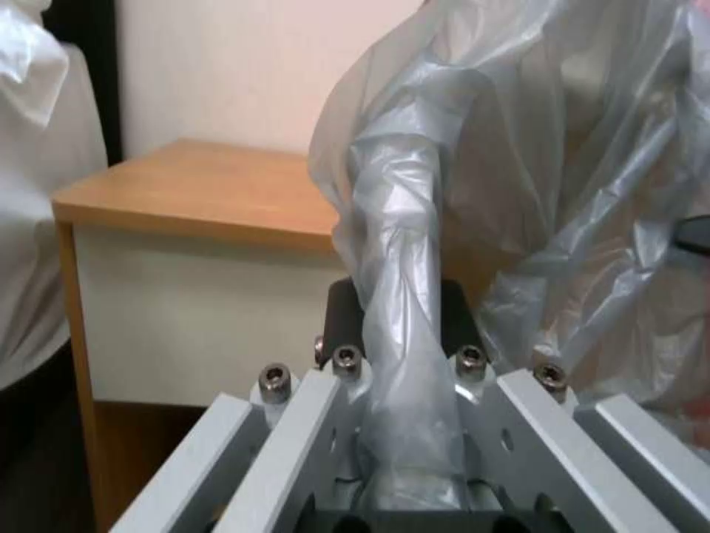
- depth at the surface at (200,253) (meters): 0.327
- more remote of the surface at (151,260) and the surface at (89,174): surface at (89,174)
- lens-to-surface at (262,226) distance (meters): 0.313
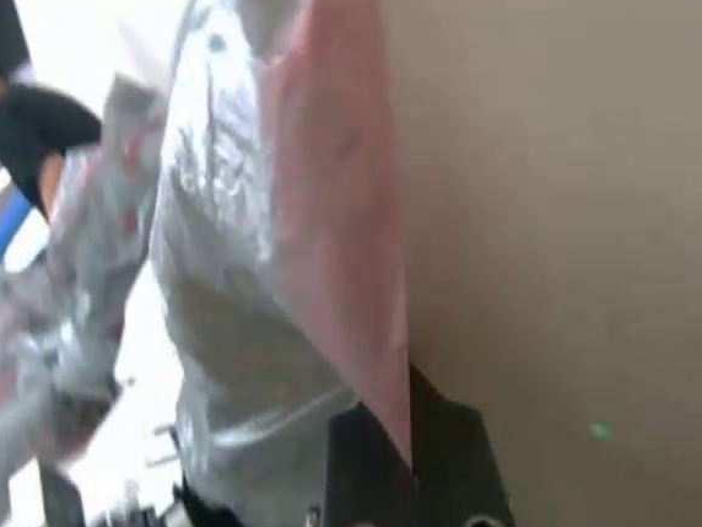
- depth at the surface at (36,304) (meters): 1.018
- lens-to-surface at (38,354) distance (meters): 0.916
